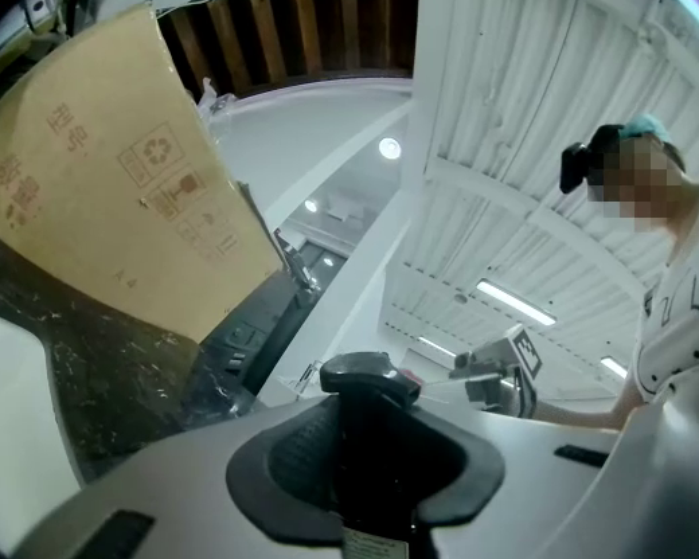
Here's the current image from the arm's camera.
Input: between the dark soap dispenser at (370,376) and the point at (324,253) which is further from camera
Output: point at (324,253)
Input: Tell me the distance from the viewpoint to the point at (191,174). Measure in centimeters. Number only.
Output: 21.9
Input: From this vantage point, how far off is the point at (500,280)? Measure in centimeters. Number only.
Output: 236.5
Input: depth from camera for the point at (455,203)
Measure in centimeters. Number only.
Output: 198.6
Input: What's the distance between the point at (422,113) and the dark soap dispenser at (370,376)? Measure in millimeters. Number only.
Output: 1789
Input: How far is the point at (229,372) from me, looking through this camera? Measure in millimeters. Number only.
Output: 891
